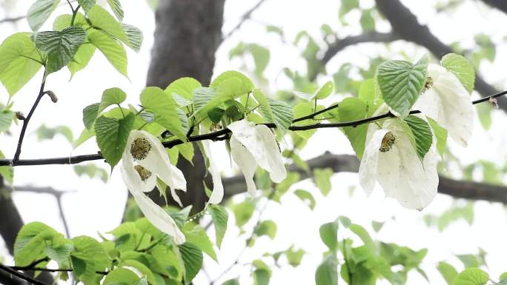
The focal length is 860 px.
depth at the young green leaf at (401, 84):
38.3 in.
depth to the white petal-like bract at (448, 104):
41.8 in.
the young green leaf at (401, 84)–the white petal-like bract at (448, 104) distance:
4.6 in.
the green leaf at (354, 115) camera range:
43.4 in.
the thin twig at (28, 119) depth value:
40.4 in.
camera depth of the point at (413, 166):
42.4 in.
the point at (0, 51) depth:
41.4 in.
lens-to-point at (456, 76) distance:
42.7 in.
